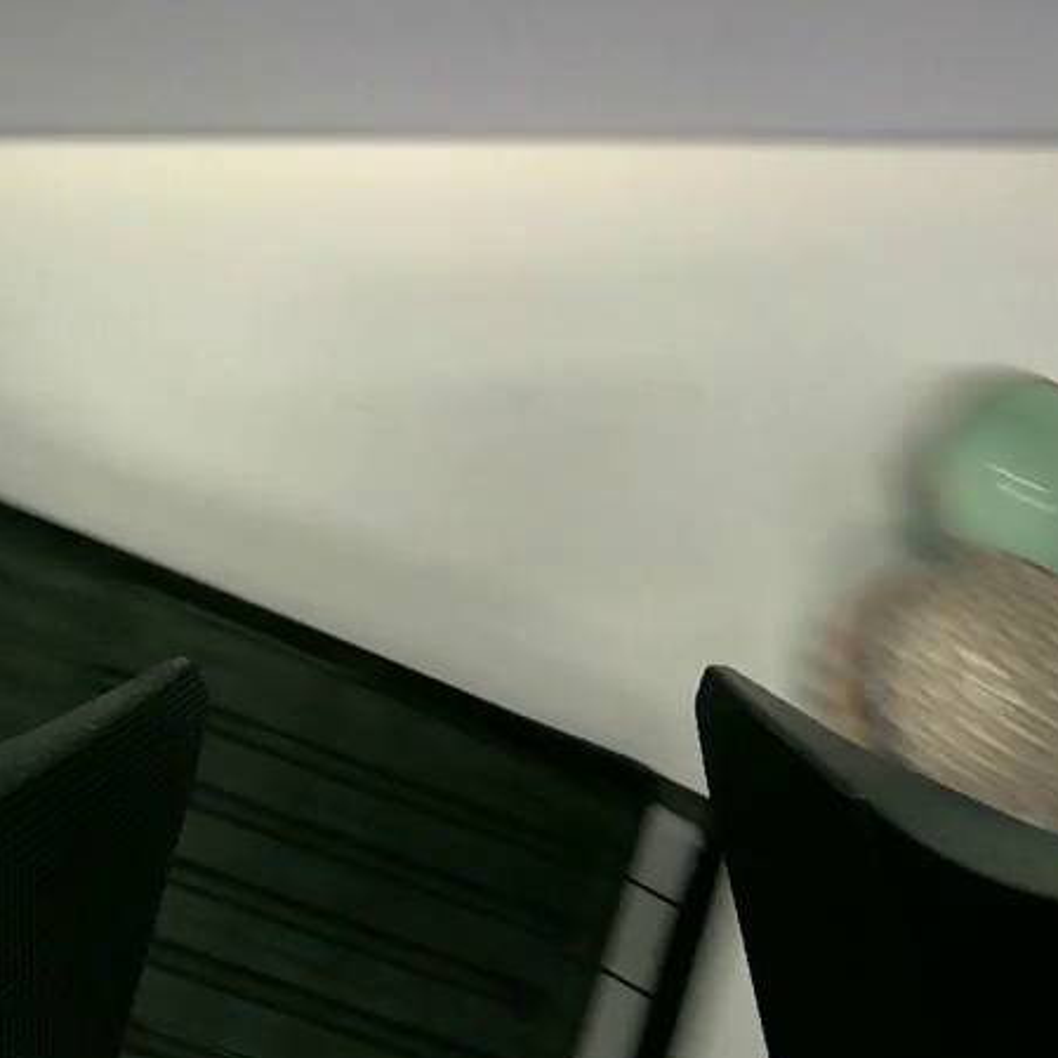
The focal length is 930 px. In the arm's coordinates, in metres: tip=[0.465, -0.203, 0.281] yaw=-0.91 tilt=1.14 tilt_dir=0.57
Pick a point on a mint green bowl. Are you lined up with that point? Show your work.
Mint green bowl: pixel (1023, 472)
Going straight down, the gripper lands at: (356, 756)
Gap right in the picture ≈ 0.334 m
Gap up in the picture ≈ 0.151 m
Picture right, in the arm's axes = (cos(yaw), sin(yaw)) = (cos(-0.91), sin(-0.91)) = (0.614, -0.790)
Picture up, in the arm's axes = (-sin(yaw), cos(yaw)) = (0.790, 0.614)
Move = gap right × picture right + gap up × picture up = 0.334 × (0.614, -0.790) + 0.151 × (0.790, 0.614) = (0.324, -0.171) m
Target = tip + move = (0.465, -0.203) + (0.324, -0.171) = (0.789, -0.374) m
Length of the move = √(0.324² + (-0.171)²) = 0.366 m
Lined up (within 0.02 m)? 0.366 ≥ 0.02, so no
